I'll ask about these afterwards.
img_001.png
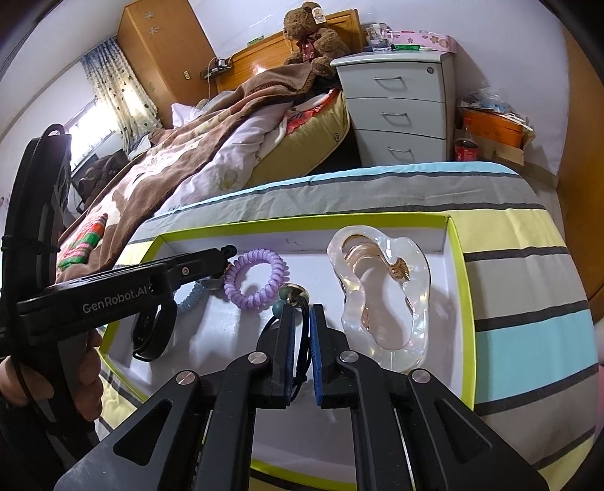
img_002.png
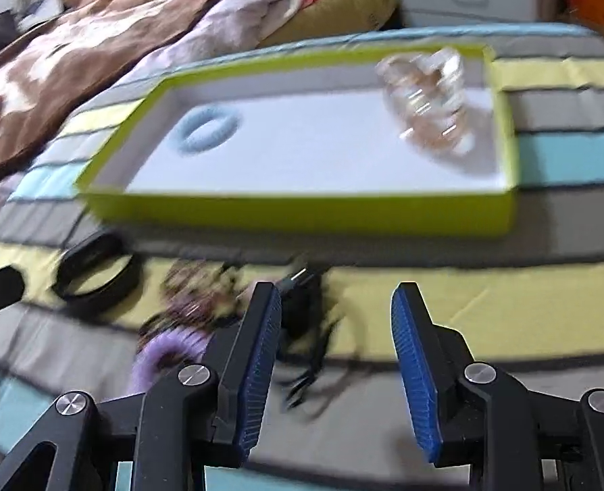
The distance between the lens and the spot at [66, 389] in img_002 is 7.7 inches.
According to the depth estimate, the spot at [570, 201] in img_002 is 7.3 inches from the camera.
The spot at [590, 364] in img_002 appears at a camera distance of 5.3 inches.
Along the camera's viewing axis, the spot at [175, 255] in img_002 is 9.4 inches out.
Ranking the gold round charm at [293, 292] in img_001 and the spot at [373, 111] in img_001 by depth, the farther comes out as the spot at [373, 111] in img_001.
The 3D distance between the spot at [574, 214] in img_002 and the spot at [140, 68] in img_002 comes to 25.8 inches.
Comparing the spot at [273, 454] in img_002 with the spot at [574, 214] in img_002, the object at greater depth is the spot at [574, 214] in img_002.
